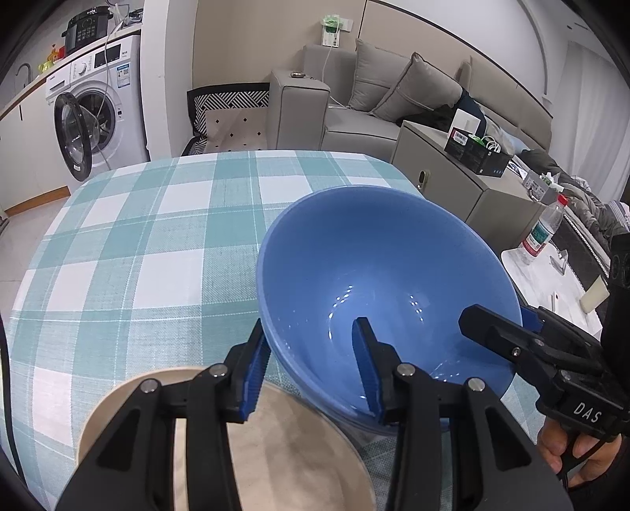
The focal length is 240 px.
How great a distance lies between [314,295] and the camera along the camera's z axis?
0.573 ft

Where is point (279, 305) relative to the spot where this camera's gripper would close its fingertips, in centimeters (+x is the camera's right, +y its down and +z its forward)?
(-1.8, -1.0, 0.0)

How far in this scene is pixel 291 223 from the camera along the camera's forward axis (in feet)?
0.496

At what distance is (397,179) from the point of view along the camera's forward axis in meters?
0.431

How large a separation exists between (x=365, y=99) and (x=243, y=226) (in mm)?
1305

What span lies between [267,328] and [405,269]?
144 millimetres

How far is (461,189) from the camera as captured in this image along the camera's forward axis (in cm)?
50.9

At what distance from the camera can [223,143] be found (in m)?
1.479

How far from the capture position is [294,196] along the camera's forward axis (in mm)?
338

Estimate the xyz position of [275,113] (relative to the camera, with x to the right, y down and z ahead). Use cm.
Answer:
(-15.3, -60.4, 84.2)

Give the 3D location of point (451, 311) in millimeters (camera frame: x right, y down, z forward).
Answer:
(111, 41, 169)

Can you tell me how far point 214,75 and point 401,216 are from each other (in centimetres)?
163.7

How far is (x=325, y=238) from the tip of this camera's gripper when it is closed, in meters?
0.071

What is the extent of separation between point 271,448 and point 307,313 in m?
0.102

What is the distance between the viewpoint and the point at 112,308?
0.179 metres

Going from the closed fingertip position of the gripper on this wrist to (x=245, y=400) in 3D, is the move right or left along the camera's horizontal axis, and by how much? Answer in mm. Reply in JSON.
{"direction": "left", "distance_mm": 23}

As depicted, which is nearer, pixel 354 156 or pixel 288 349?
pixel 288 349

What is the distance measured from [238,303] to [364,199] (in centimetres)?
14.3

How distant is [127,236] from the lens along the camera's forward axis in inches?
9.56

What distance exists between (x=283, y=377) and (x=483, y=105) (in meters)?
2.332

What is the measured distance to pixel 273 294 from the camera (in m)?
0.125

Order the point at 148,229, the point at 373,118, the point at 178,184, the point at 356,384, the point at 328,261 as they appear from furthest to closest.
the point at 373,118 > the point at 178,184 > the point at 148,229 > the point at 328,261 > the point at 356,384

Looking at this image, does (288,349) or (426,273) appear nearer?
(288,349)

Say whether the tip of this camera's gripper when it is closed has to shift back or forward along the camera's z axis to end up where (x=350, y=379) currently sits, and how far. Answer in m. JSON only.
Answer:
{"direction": "forward", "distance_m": 0.027}

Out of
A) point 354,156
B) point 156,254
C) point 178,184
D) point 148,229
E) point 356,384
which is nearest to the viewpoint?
point 356,384

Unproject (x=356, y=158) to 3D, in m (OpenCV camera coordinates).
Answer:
(0.088, -0.212, 0.462)

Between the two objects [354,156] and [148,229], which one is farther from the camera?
[354,156]
